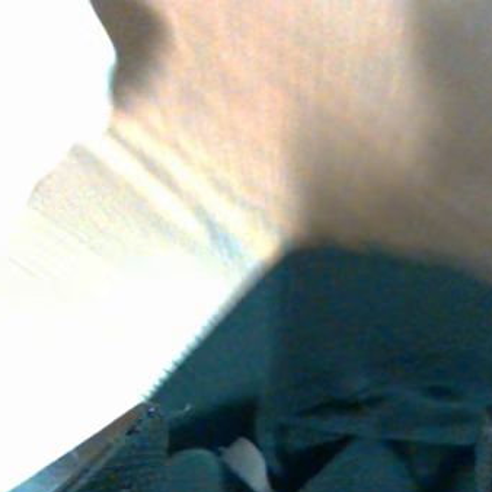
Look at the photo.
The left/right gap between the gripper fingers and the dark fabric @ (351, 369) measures fifteen millimetres to the right.
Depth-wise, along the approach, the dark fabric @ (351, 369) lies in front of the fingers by seventy-nine millimetres.
